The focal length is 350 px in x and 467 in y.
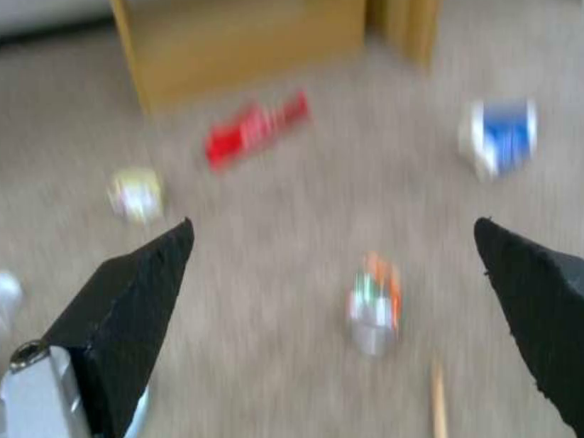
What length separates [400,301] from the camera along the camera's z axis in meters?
0.474

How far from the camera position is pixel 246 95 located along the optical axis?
2.784 feet

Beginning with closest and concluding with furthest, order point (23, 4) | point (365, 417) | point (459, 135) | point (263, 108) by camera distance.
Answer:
1. point (365, 417)
2. point (459, 135)
3. point (263, 108)
4. point (23, 4)

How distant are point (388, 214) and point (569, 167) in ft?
1.253

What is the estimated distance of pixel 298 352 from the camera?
43.5cm

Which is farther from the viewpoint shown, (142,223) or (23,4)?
(23,4)

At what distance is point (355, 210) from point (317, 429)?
293mm

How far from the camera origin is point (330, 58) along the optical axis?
0.926 metres

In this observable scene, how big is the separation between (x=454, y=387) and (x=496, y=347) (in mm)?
79

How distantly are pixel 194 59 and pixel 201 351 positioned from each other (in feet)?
1.778

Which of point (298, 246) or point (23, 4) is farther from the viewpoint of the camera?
point (23, 4)

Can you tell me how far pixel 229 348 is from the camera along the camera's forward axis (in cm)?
44.4

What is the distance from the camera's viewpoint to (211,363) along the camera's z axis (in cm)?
43.2

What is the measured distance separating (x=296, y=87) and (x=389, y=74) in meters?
0.248

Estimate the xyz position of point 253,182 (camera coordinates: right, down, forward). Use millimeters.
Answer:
(-71, -51, 647)

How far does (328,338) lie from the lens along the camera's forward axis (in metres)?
0.445

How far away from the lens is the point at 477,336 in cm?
43.4

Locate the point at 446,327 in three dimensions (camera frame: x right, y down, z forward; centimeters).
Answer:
(20.6, 10.9, 44.4)

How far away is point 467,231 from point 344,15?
561 mm

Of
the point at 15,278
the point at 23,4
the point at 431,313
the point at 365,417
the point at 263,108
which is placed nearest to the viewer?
the point at 365,417

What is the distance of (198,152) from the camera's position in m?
0.712

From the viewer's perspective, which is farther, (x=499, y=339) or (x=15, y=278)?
(x=15, y=278)

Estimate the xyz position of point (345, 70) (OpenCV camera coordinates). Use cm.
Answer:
(14.4, -29.5, 91.3)
